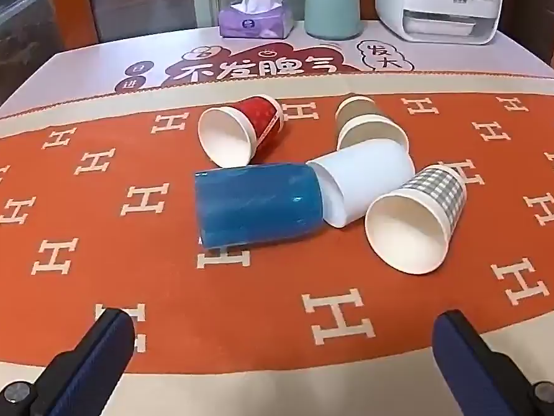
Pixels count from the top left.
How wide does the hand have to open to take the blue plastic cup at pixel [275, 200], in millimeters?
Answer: It's about 65 mm across.
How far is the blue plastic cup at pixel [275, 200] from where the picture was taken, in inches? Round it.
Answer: About 12 in.
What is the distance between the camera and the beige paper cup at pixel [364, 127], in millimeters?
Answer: Looks like 361 mm.
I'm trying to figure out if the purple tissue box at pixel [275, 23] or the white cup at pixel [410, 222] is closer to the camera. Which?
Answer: The white cup, by the look of it.
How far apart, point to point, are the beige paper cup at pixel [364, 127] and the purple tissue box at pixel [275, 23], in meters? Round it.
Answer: Looks like 0.44 m.
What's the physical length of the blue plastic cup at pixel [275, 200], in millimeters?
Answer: Around 104 mm, longest side.
